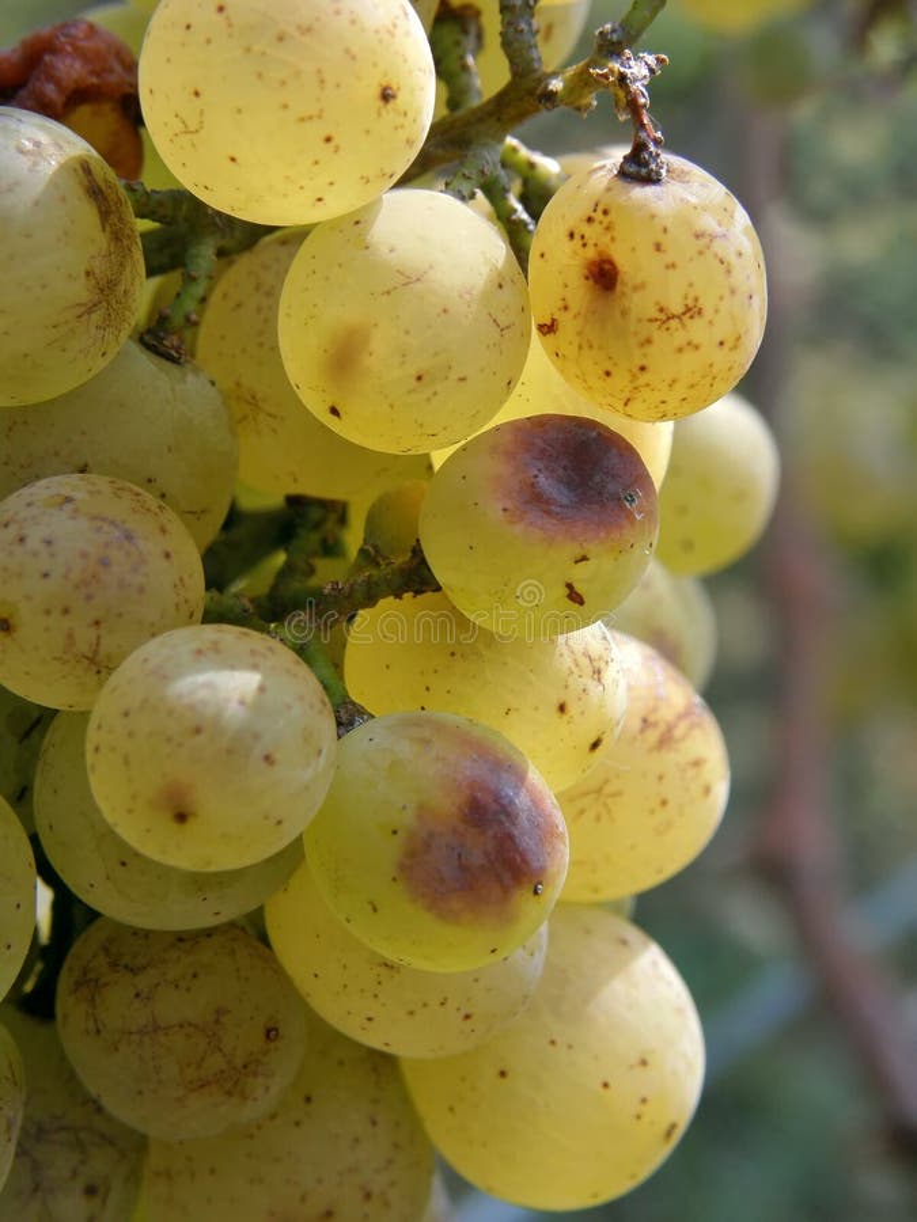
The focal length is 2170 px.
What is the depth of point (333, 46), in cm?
10.5
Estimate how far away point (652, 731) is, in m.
0.124
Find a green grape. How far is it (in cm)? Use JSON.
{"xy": [572, 1073], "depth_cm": 12.3}
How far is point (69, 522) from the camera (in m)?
0.106
